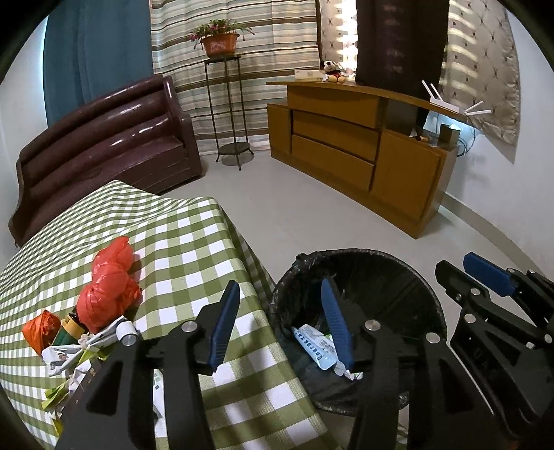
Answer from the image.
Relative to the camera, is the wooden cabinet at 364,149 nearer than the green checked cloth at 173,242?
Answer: no
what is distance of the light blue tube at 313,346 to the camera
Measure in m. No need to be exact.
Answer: It's 0.26 metres away.
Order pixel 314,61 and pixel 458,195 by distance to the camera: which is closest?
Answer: It's pixel 458,195.
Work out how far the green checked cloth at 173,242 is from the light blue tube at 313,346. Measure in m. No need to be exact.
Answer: 0.23 metres or so.
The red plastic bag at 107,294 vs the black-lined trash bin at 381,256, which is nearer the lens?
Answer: Should be the red plastic bag.
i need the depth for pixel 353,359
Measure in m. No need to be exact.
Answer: Estimated at 0.06 metres.
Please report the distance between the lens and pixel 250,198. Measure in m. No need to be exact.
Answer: 1.34 metres, roughly.
